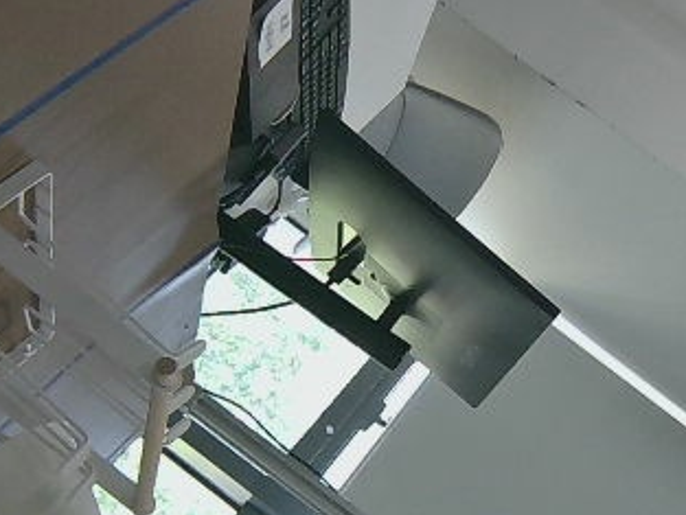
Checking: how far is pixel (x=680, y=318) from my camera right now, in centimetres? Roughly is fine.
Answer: Relative to the camera, pixel (x=680, y=318) sits at a depth of 260 centimetres.
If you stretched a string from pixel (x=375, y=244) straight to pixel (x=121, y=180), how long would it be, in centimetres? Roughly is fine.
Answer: The estimated distance from pixel (x=121, y=180) to pixel (x=375, y=244) is 40 centimetres.
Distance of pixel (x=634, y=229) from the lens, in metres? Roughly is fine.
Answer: The estimated depth of pixel (x=634, y=229) from the camera is 2.49 metres.
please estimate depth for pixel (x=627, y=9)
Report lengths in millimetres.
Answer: The distance from the camera to pixel (x=627, y=9) is 2497 millimetres.
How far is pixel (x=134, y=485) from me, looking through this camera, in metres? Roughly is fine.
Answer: The estimated depth of pixel (x=134, y=485) from the camera is 0.79 metres.
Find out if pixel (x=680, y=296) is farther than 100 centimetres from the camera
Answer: yes
